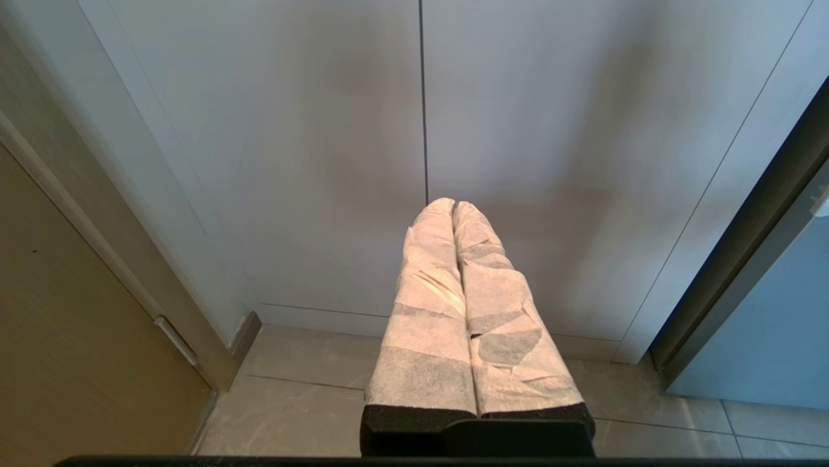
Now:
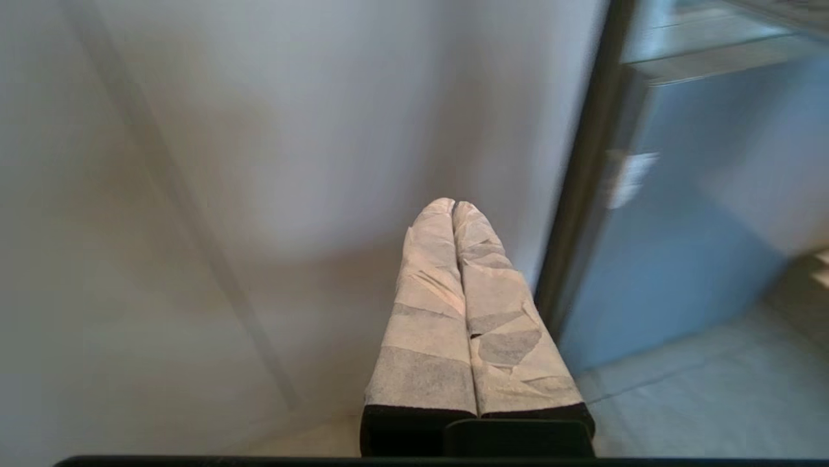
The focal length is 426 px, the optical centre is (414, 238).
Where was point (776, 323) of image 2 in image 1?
out of view
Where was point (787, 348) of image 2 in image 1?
out of view
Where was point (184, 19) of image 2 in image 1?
out of view
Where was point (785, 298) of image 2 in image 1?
out of view
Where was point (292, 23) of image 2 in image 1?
out of view
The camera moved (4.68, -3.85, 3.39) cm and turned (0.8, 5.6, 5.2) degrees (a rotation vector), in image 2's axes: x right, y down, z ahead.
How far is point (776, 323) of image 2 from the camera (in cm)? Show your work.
In image 1: out of view, so can't triangulate
Estimated depth: about 114.9 cm
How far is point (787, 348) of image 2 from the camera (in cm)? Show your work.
In image 1: out of view, so can't triangulate
Estimated depth: about 109.9 cm
